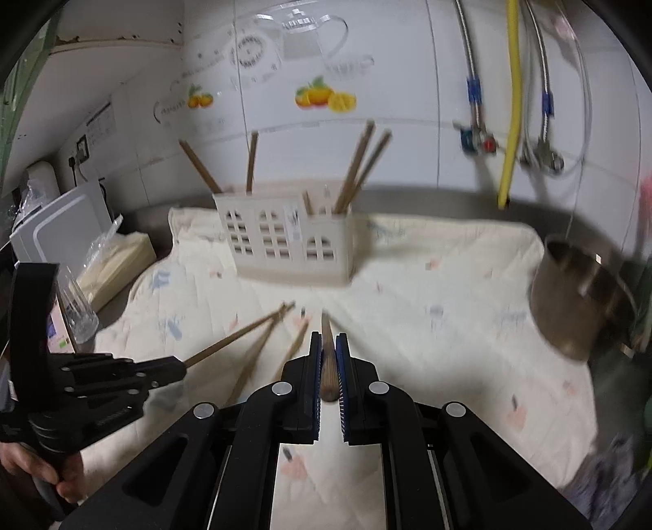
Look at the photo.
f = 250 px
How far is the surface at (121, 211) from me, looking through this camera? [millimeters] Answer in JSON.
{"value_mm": 545}
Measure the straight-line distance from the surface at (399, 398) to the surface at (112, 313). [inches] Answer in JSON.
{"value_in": 20.7}
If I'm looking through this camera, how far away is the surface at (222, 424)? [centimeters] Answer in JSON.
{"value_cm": 6.2}
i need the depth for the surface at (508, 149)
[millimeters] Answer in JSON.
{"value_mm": 291}
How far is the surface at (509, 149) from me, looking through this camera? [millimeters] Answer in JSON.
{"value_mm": 288}
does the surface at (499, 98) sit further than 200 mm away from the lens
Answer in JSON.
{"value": true}
